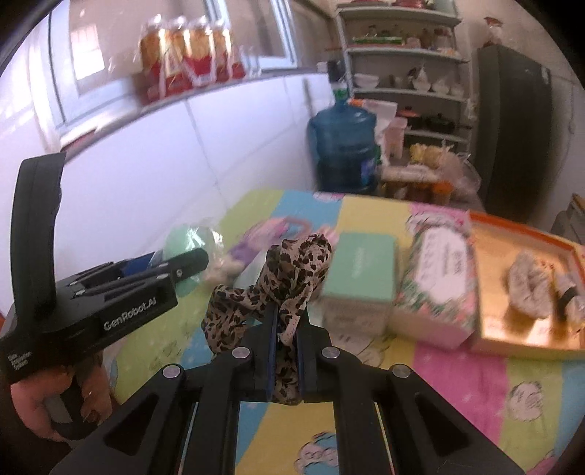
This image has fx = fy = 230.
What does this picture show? A black two-jawed gripper is held over a colourful patterned table with a crumpled dark cloth, boxes and other items on it, with windows and shelves behind.
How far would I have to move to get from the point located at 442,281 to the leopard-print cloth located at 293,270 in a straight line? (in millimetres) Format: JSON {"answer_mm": 162}
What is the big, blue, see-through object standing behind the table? It is a large water jug.
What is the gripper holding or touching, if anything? It is holding a crumpled, dark brown patterned cloth.
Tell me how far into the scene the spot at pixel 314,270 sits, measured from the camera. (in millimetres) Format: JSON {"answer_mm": 113}
